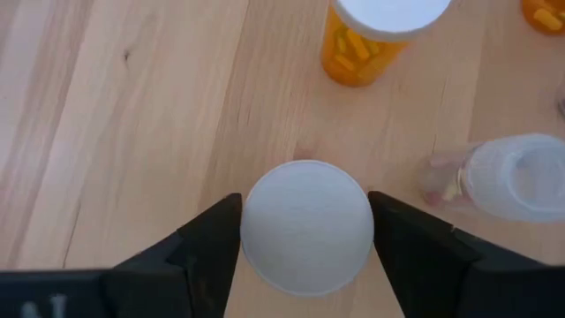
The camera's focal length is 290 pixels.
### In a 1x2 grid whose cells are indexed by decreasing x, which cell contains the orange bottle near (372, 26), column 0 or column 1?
column 0

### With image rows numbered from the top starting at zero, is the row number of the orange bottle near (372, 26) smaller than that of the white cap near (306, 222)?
yes

